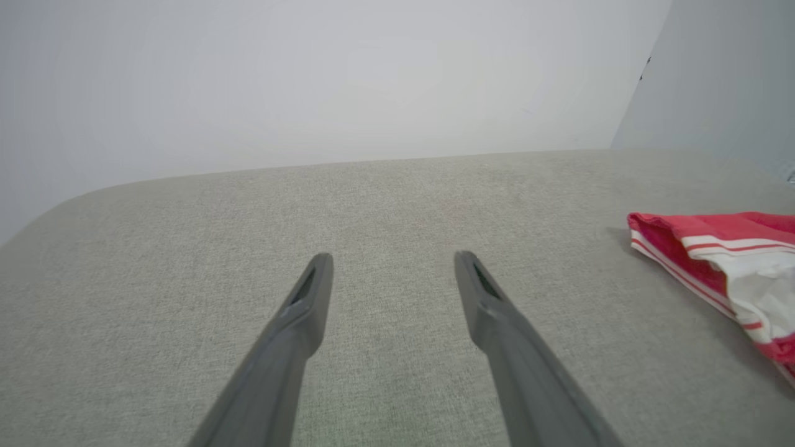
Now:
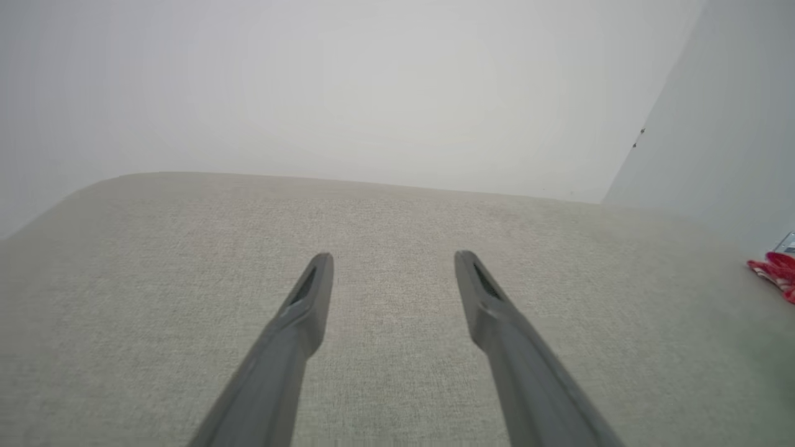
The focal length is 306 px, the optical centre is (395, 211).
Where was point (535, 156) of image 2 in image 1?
[533, 105]
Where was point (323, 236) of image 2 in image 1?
[300, 236]
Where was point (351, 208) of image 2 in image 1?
[331, 196]
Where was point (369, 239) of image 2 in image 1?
[354, 232]
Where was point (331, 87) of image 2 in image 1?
[293, 59]
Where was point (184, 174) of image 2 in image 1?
[140, 184]
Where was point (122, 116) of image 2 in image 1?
[68, 129]
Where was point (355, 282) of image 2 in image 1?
[341, 288]
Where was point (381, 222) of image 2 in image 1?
[368, 208]
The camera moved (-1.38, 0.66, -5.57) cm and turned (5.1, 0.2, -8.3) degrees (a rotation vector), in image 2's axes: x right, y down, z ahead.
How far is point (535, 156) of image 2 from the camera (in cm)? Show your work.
Same point in image 1: (533, 105)
Lens distortion: small
With the camera's turn undone = (533, 105) rotated by (-5.1, -0.2, 8.3) degrees = (540, 155)
Disparity in x = 540 - 535 = 5 px, too small to triangulate
Depth by eye ~ 68.8 cm
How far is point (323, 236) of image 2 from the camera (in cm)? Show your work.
Same point in image 1: (300, 236)
Lens distortion: small
With the camera's turn undone = (300, 236) rotated by (-5.1, -0.2, 8.3) degrees = (293, 249)
Disparity in x = 293 - 323 = -30 px
Pixels from centre = 293 - 395 = -102 px
Depth = (focal length * move right - pixels from centre * move ahead) / disparity = (306 * (-1.38) - (-102) * (-5.57)) / (-30) = (-422.28 - 568.14) / (-30) = -990.42 / (-30) = 33.0 cm
